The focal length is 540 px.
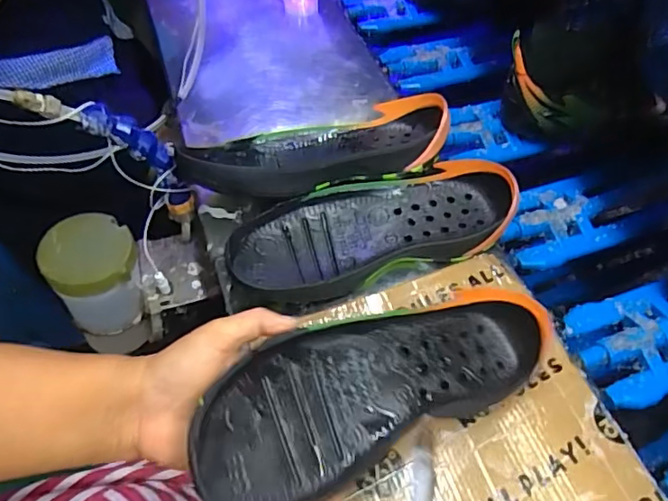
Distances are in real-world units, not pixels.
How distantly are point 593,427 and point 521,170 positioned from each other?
0.32 m

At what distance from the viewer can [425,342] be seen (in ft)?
1.24

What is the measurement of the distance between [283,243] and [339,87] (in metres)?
0.24

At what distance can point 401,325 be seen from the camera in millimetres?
376

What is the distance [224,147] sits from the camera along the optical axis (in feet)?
1.66

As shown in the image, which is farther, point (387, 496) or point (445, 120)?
point (445, 120)

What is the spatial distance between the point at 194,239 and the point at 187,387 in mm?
254

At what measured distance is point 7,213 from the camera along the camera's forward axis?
32.08 inches

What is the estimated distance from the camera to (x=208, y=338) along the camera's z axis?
1.085 feet

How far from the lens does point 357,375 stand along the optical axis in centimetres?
35.5

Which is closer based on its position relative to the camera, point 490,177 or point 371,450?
point 371,450

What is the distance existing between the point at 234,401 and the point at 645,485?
0.28 meters

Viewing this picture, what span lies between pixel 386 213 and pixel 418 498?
27.2 cm

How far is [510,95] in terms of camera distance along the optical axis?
57.9 cm

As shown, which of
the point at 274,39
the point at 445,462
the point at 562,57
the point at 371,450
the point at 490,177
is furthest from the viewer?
the point at 274,39

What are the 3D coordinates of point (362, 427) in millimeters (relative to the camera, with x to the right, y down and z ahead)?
(19, 110, 338)

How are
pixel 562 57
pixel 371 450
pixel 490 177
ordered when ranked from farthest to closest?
pixel 562 57 → pixel 490 177 → pixel 371 450

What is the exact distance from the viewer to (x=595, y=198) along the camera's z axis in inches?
21.47

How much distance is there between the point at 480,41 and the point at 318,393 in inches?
22.60

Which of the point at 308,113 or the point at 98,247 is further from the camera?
the point at 308,113

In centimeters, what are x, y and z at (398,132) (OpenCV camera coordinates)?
(6.4, -11.6, 52.4)

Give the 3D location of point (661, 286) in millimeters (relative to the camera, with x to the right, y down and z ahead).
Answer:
(308, 33, 486)

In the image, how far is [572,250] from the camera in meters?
0.52
